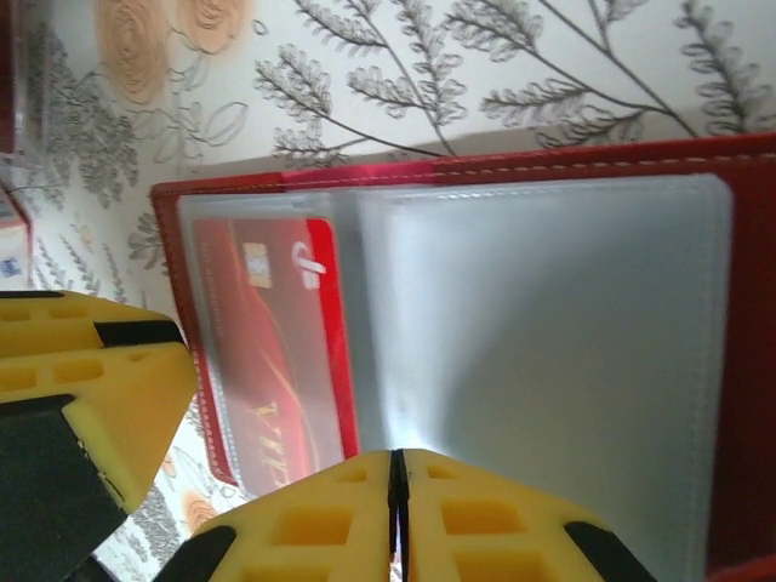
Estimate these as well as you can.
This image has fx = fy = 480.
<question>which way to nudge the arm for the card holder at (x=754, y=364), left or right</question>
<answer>right</answer>
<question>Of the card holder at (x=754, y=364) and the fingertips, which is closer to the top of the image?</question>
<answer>the card holder at (x=754, y=364)</answer>
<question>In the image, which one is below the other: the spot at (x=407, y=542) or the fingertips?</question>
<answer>the spot at (x=407, y=542)</answer>
